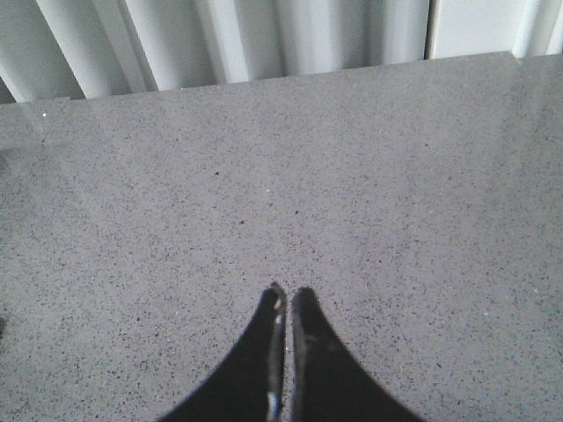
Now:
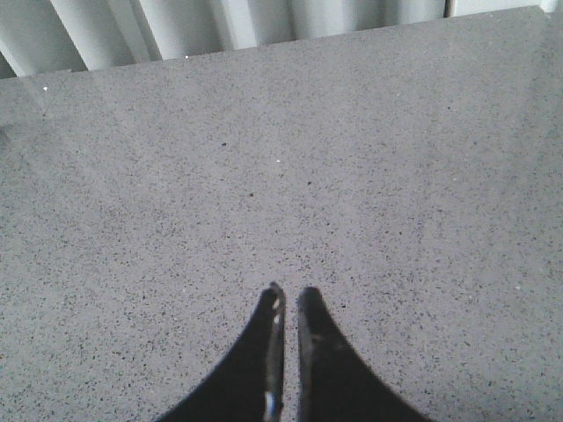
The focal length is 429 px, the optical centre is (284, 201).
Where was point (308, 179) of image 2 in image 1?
[295, 209]
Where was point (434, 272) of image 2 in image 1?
[410, 299]
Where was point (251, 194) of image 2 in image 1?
[241, 222]
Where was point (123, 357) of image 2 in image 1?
[118, 376]
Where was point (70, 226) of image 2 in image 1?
[68, 249]
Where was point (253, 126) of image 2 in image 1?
[245, 156]
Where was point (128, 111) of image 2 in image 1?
[125, 139]
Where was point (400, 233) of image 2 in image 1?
[380, 261]
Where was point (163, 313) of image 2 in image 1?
[156, 334]
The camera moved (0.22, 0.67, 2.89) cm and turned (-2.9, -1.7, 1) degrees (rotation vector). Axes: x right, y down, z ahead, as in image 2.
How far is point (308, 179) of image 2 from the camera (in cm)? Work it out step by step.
Match in image 1: (295, 209)
Lens distortion: small
With the camera's turn undone = (295, 209) rotated by (2.9, 1.7, -1) degrees = (308, 187)
Parallax in y = 187 - 179 = 8 px, too small to triangulate
Depth by eye ≈ 43.2 cm
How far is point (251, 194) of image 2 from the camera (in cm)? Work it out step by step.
Match in image 1: (241, 222)
Lens distortion: small
With the camera's turn undone = (241, 222) rotated by (2.9, 1.7, -1) degrees = (254, 201)
Parallax in y = 201 - 194 = 7 px, too small to triangulate
Depth by eye ≈ 43.1 cm
